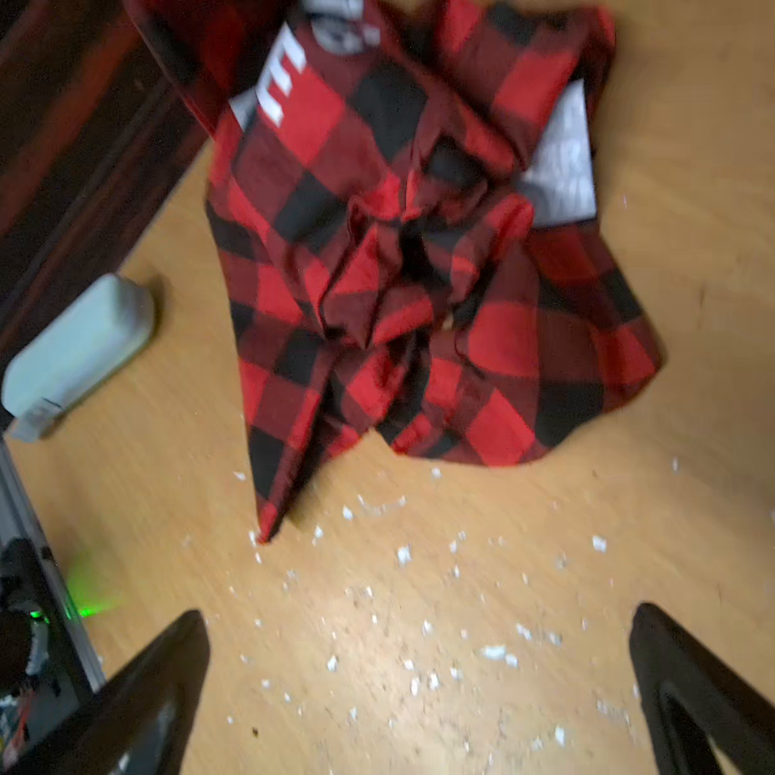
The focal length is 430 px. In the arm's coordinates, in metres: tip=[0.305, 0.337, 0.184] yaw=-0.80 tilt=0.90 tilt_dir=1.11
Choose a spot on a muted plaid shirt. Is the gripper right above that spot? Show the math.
Muted plaid shirt: pixel (433, 324)
Spot straight below the gripper: (525, 585)
Offset right in the picture ≈ -0.041 m
Offset up in the picture ≈ 0.149 m
Picture right, in the arm's axes = (cos(yaw), sin(yaw)) = (cos(-0.80), sin(-0.80)) = (0.697, -0.717)
Picture up, in the arm's axes = (-sin(yaw), cos(yaw)) = (0.717, 0.697)
Move = offset right · picture right + offset up · picture up = -0.041 · (0.697, -0.717) + 0.149 · (0.717, 0.697) = (0.078, 0.133) m
Goal = tip + move = (0.305, 0.337) + (0.078, 0.133) = (0.383, 0.470) m
Length of the move = √(0.078² + 0.133²) = 0.154 m
Lined up (within 0.02 m)? 0.154 ≥ 0.02, so no
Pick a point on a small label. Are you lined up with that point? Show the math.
Small label: pixel (558, 186)
Spot straight below the gripper: (525, 585)
Offset right in the picture ≈ 0.048 m
Offset up in the picture ≈ 0.224 m
Picture right, in the arm's axes = (cos(yaw), sin(yaw)) = (cos(-0.80), sin(-0.80)) = (0.697, -0.717)
Picture up, in the arm's axes = (-sin(yaw), cos(yaw)) = (0.717, 0.697)
Move = offset right · picture right + offset up · picture up = 0.048 · (0.697, -0.717) + 0.224 · (0.717, 0.697) = (0.194, 0.122) m
Goal = tip + move = (0.305, 0.337) + (0.194, 0.122) = (0.499, 0.459) m
Length of the move = √(0.194² + 0.122²) = 0.229 m
Lined up (within 0.02 m)? 0.229 ≥ 0.02, so no
